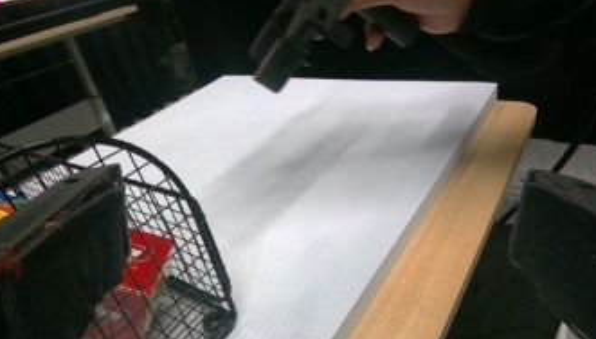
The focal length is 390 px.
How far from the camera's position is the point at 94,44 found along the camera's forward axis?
1.752 meters

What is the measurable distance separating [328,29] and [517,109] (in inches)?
12.77

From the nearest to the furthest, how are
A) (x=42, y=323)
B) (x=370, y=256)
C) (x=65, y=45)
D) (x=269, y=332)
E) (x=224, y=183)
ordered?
1. (x=42, y=323)
2. (x=269, y=332)
3. (x=370, y=256)
4. (x=224, y=183)
5. (x=65, y=45)

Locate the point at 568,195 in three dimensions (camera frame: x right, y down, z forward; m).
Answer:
(0.050, 0.005, 0.075)

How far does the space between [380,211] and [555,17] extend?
0.212 metres

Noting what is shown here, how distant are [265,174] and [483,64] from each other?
239 millimetres

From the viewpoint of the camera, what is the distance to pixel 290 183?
0.406 m

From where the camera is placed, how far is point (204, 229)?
0.228 meters

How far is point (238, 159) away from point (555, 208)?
41.4 cm

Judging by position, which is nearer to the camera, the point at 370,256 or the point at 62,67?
the point at 370,256

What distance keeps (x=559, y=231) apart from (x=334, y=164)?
34.5 centimetres

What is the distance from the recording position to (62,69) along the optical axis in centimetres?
171.4

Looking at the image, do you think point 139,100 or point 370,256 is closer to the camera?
point 370,256

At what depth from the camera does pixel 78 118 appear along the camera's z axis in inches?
71.61

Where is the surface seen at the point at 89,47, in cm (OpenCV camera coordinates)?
(-95.8, -55.8, 174.4)

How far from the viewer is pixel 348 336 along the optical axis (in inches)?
10.16

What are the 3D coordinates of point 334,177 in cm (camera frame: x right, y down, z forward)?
(3.6, 0.8, 40.0)

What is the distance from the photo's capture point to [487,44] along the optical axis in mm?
351

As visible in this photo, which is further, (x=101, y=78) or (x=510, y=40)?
(x=101, y=78)

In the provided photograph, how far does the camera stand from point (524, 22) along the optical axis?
32.6 centimetres

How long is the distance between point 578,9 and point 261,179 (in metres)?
0.313

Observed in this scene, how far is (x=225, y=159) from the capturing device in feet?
1.567

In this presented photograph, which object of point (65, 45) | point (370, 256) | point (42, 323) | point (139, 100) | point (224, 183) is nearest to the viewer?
point (42, 323)
